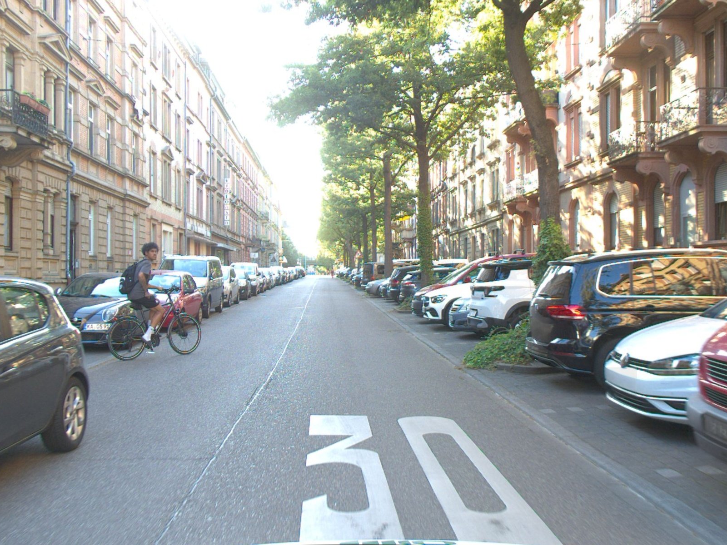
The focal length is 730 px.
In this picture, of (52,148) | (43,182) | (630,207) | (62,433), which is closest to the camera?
(62,433)

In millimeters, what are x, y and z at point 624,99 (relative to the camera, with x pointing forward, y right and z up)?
(25763, 9179, 5789)

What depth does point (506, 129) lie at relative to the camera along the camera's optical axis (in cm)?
3820

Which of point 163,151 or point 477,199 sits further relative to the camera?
point 477,199

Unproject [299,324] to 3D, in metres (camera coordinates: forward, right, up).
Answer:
(21.00, -1.83, -1.40)

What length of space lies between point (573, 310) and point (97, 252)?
25106mm

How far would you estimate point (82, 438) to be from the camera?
624 cm

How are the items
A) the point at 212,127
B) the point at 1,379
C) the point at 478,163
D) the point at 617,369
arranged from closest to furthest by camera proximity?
1. the point at 1,379
2. the point at 617,369
3. the point at 478,163
4. the point at 212,127

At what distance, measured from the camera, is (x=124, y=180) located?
3368 centimetres

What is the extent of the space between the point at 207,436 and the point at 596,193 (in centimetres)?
2459

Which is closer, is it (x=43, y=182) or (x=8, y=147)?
(x=8, y=147)

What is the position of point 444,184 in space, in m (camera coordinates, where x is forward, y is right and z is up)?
(63.61, 7.04, 7.29)

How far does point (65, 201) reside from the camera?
83.9 ft

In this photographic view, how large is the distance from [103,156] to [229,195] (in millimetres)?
36114

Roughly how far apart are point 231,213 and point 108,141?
42.6m

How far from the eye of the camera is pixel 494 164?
149 ft

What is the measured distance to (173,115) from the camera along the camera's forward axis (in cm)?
4516

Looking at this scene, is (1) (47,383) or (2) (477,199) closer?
(1) (47,383)

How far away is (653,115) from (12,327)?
75.9 ft

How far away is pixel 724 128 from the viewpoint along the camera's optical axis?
738 inches

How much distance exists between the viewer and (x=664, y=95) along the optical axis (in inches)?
926

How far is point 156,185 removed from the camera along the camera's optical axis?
4046 cm

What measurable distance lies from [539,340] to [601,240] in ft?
64.8
